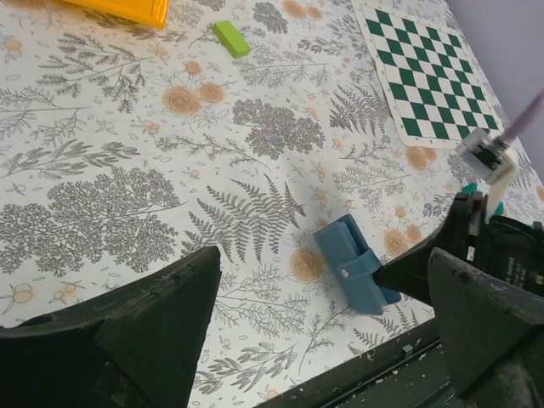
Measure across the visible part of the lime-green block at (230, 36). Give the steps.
Actual span: about 5.6 cm
Opposite edges: (218, 22), (245, 55)
Apparent span = sqrt((245 - 218)^2 + (55 - 22)^2) = 43 px
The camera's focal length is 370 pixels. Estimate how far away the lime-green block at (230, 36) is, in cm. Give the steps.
Distance = focal length * actual span / apparent span = 370 * 5.6 / 43 = 48.2 cm
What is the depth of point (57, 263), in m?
0.30
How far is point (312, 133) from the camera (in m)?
0.51
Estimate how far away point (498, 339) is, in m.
0.09
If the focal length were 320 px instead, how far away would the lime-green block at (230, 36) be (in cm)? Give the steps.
Distance = focal length * actual span / apparent span = 320 * 5.6 / 43 = 41.7 cm
